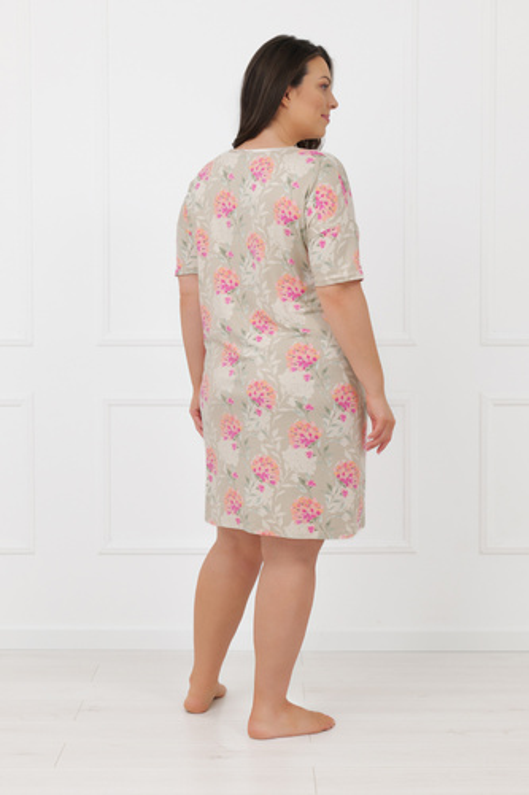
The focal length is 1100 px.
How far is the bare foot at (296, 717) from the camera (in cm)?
273.0
